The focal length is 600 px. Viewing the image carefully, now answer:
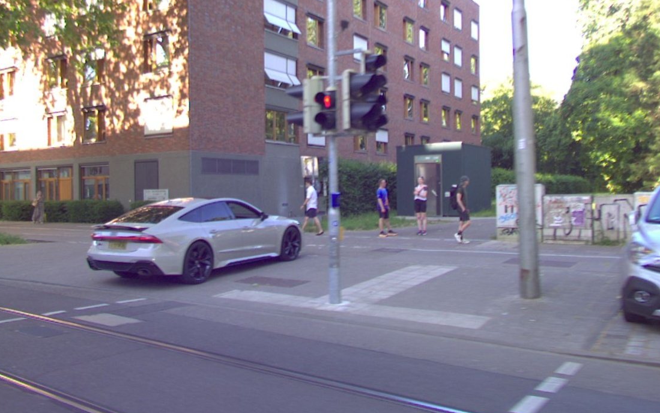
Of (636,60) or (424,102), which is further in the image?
(424,102)

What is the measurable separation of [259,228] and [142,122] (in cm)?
1957

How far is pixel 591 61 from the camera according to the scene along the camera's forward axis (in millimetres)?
41387

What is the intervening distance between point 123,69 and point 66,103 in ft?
16.0

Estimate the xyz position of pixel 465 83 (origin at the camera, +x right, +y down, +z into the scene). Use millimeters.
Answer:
(13411, -11950, 60559)

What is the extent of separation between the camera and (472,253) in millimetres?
14064

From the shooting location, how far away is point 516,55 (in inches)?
334

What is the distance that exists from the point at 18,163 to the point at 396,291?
3245 cm

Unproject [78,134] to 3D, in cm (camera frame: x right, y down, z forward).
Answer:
(-1368, -379, 3173)

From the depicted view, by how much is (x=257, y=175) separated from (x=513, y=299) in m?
24.2

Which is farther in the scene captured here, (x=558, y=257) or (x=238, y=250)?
(x=558, y=257)

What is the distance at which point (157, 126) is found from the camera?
28.4 m

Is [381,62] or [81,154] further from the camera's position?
[81,154]

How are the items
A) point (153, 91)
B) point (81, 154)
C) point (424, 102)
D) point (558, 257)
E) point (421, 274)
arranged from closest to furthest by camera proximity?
point (421, 274) < point (558, 257) < point (153, 91) < point (81, 154) < point (424, 102)

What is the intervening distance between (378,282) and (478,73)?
5793 centimetres

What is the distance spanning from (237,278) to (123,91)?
21.9 meters

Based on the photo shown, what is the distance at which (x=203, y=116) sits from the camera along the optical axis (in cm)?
2832

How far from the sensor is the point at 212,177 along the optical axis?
28.8 meters

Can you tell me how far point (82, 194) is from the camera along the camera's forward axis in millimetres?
32022

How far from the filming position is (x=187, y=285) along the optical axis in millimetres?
10052

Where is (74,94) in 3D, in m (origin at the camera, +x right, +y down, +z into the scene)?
(-14.00, -5.98, 31.88)

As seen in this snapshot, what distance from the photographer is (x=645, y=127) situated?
34.4 meters

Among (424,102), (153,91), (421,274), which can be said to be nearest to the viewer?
(421,274)
